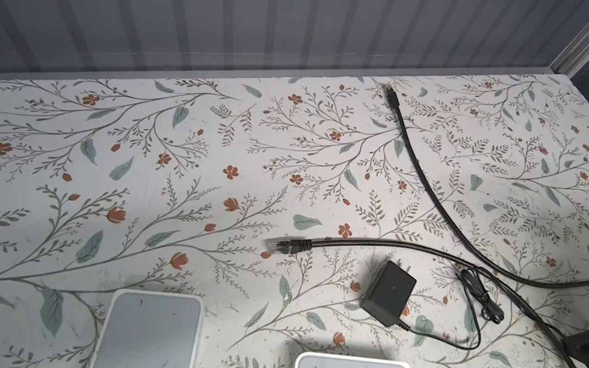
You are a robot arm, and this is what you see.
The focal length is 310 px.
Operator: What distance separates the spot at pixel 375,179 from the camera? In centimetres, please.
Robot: About 39.4 centimetres from the camera.
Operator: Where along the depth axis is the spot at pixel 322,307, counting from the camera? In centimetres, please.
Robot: Depth: 29.6 centimetres.
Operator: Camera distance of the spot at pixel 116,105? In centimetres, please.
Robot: That's 39.0 centimetres.
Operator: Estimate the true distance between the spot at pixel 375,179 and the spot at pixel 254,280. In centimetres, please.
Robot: It comes to 19.3 centimetres.
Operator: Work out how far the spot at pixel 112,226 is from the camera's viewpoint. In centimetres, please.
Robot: Roughly 31.0 centimetres.
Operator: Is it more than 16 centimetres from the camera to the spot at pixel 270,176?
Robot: Yes.
